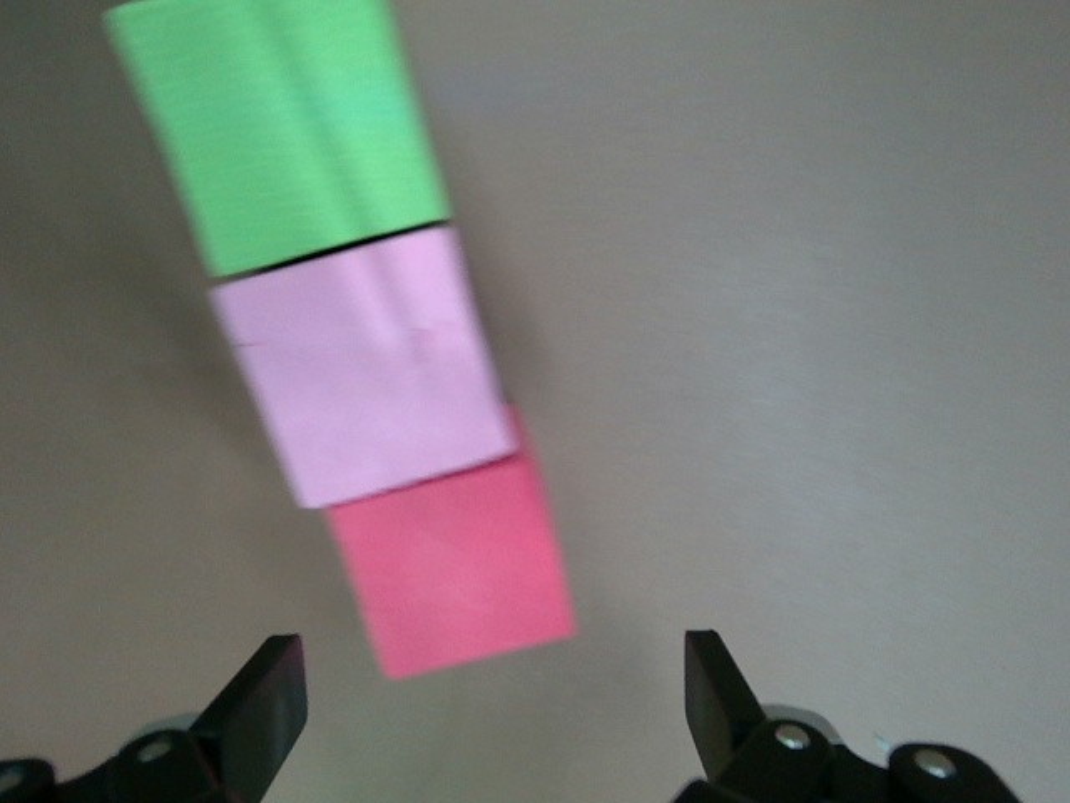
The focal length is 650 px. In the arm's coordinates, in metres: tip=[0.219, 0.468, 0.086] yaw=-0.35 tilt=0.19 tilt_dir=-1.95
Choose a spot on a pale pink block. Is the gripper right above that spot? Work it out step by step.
Pale pink block: at (358, 343)
Spot straight below the gripper: (502, 575)
Offset right in the image ≈ -0.036 m
Offset up in the image ≈ 0.071 m
Image right, in the arm's axes = (cos(yaw), sin(yaw)) = (cos(-0.35), sin(-0.35)) = (0.939, -0.343)
Image up, in the arm's axes = (-sin(yaw), cos(yaw)) = (0.343, 0.939)
Move = offset right · image right + offset up · image up = -0.036 · (0.939, -0.343) + 0.071 · (0.343, 0.939) = (-0.009, 0.079) m
New position = tip + move = (0.219, 0.468) + (-0.009, 0.079) = (0.210, 0.547) m
Length of the move = √((-0.009)² + 0.079²) = 0.080 m
Lined up (within 0.02 m)? 0.080 ≥ 0.02, so no
